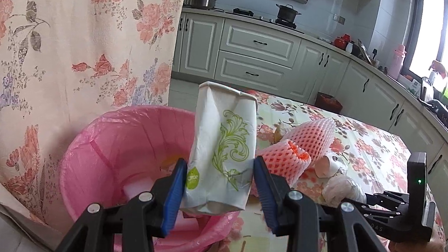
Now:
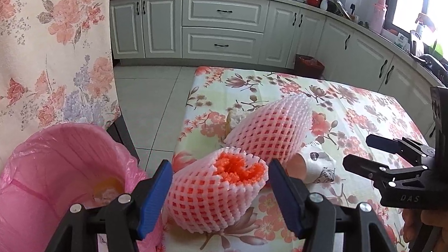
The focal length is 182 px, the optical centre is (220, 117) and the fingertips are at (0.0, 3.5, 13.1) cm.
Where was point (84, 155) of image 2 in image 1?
[169, 135]
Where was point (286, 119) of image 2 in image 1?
[320, 131]
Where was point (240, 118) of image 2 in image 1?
[286, 130]
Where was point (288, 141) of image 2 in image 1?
[320, 145]
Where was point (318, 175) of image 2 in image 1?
[336, 171]
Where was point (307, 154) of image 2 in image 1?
[330, 156]
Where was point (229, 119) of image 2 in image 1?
[278, 130]
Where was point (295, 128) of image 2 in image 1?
[325, 138]
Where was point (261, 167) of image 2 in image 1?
[306, 155]
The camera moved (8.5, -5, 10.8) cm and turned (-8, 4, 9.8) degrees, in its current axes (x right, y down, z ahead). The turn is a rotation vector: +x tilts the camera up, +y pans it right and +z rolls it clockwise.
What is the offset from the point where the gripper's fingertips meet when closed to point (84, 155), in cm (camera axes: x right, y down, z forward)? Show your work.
Match in image 1: (169, 135)
Lens distortion: too large to triangulate
Depth by eye ≈ 20.5 cm
Right of the camera ≈ -19.7 cm
Down from the camera ≈ 5.4 cm
Offset = (right, down, depth) - fingertips = (-19.7, 5.4, 20.5) - (0.0, 3.5, 13.1) = (-19.7, 1.9, 7.4) cm
Between the fingers? no
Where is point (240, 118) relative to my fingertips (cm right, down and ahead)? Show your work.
Match in image 1: (286, 130)
Lens distortion: too large to triangulate
Depth by eye ≈ 27.6 cm
Right of the camera = (x - centre x) * depth / focal length = (240 - 220) * 27.6 / 182 = 3.0 cm
Down from the camera = (y - centre y) * depth / focal length = (118 - 117) * 27.6 / 182 = 0.2 cm
Offset = (right, down, depth) - fingertips = (3.0, 0.2, 27.6) - (0.0, 3.5, 13.1) = (3.0, -3.3, 14.5) cm
Between the fingers? no
